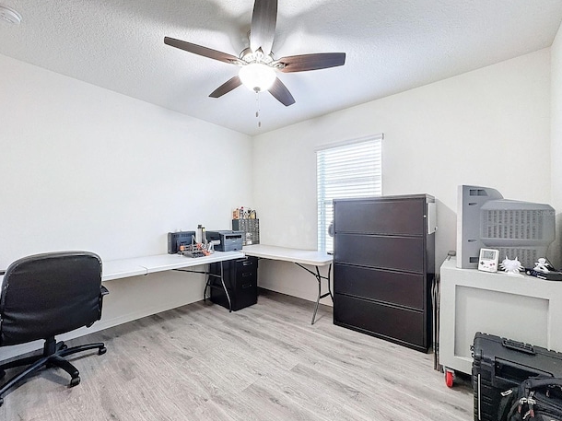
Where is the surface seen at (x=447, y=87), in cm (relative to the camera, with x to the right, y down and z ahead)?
(167, -124, 256)

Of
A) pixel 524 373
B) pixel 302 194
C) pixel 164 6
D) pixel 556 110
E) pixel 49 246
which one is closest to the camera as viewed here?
pixel 524 373

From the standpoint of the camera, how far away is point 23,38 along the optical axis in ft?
6.29

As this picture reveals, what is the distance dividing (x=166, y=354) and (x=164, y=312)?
3.43 feet

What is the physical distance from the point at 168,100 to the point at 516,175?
146 inches

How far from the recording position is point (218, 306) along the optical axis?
3421mm

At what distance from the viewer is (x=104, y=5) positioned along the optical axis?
163 centimetres

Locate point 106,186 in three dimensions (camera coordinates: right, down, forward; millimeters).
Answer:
(-1951, -268, 2745)

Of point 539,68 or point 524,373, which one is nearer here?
point 524,373

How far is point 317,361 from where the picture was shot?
6.99ft

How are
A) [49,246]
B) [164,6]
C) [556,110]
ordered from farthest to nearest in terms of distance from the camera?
[49,246] > [556,110] > [164,6]

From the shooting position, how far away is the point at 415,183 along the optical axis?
9.10ft

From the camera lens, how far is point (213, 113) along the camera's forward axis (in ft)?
11.2

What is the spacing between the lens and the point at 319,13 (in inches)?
66.8

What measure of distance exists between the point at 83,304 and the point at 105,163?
159 cm

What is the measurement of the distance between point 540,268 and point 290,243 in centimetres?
272

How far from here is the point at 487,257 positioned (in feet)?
5.93

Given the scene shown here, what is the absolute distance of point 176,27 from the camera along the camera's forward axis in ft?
5.94

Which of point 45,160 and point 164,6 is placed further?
point 45,160

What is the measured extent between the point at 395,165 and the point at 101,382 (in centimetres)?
339

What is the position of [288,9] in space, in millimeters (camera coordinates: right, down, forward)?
(49, -1316, 1647)

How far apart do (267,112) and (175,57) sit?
1.43m

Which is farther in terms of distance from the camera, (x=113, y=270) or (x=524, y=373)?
(x=113, y=270)
